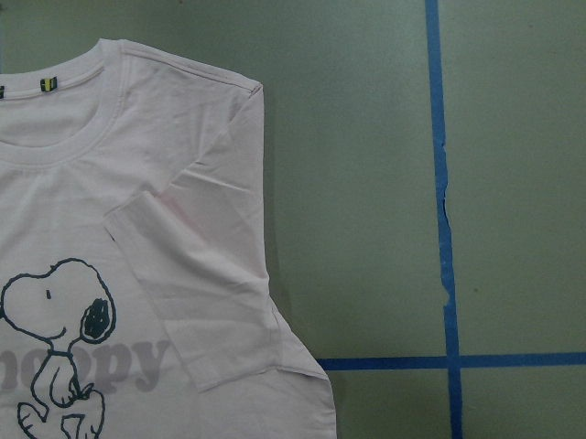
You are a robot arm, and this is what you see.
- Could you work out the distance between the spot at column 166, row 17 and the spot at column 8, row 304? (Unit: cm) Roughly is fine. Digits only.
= 30
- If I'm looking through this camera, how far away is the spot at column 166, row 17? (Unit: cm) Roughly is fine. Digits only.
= 38
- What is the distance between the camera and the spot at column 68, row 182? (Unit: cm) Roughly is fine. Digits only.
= 39
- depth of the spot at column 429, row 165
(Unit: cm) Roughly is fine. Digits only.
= 35
